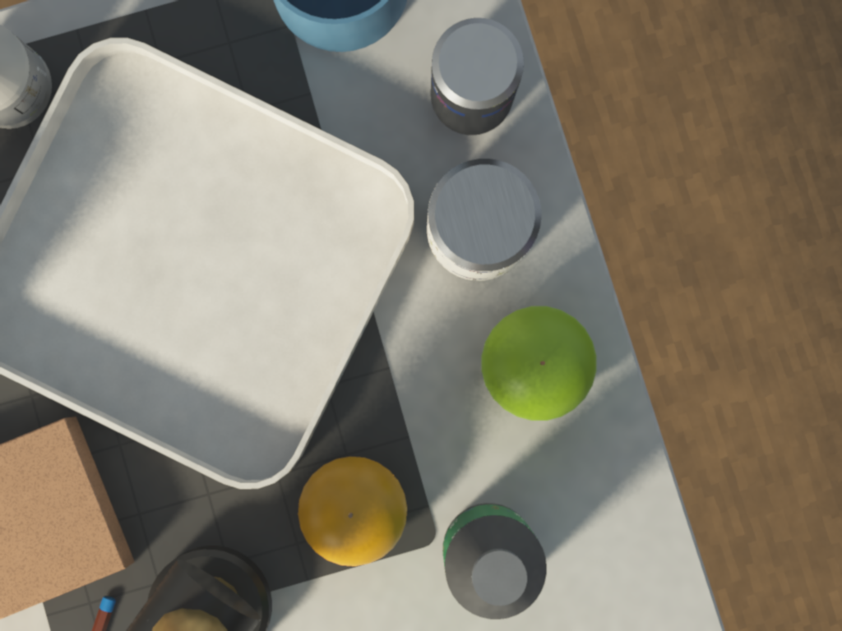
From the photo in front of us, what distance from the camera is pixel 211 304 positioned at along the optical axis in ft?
4.12

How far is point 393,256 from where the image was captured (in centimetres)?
122.2

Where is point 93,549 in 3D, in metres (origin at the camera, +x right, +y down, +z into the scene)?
(-0.202, 0.144, 1.214)

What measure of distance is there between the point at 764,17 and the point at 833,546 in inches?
22.89

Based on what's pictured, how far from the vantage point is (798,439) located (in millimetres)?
2139

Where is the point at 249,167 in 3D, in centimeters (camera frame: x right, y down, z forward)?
(-10.9, -9.5, 125.8)

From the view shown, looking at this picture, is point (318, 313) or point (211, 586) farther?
point (318, 313)

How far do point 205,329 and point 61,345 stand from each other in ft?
0.30

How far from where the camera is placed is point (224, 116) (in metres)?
1.26

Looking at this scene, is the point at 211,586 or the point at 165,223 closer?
the point at 211,586

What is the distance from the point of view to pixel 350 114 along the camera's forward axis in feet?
4.14

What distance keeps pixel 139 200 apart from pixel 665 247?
0.99 meters

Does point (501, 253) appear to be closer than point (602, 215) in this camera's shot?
Yes

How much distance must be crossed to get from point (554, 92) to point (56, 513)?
3.511 feet

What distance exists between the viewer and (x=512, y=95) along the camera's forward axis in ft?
3.77

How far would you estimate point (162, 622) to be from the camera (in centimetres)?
107.8

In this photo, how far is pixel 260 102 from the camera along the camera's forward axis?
1.23m
